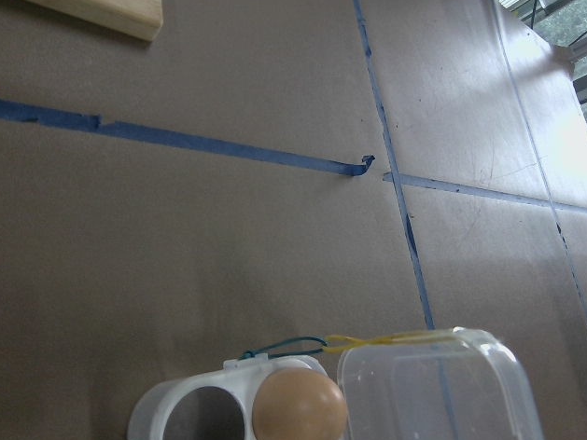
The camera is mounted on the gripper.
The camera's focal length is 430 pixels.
### How much distance separates the camera from the surface at (x=183, y=385) (centimetres)? Reply in plain English.
Roughly 19.1 cm from the viewpoint.

### Which is nearer to us in this shot, the surface at (x=567, y=159) or the surface at (x=189, y=48)? Reply in plain English.
The surface at (x=189, y=48) is closer.

### How far does the surface at (x=483, y=213) lie from the point of view of this shot (centimetres)? Reply in plain English.
Roughly 51.0 cm.

### Out of the surface at (x=371, y=113) and the surface at (x=376, y=322), which is closer in? Reply in plain English.
The surface at (x=376, y=322).

### Say the depth of the surface at (x=454, y=110). (in centimetres) Reply in plain English.
Around 54.0 cm.

### Distance between the surface at (x=189, y=48) and the surface at (x=183, y=385) please
(in centimetres) Reply in plain English.
About 21.4 cm.

### Measure the surface at (x=483, y=213) to the surface at (x=454, y=110), straight line. (in centimetres) Reply in plain English.
13.5 cm

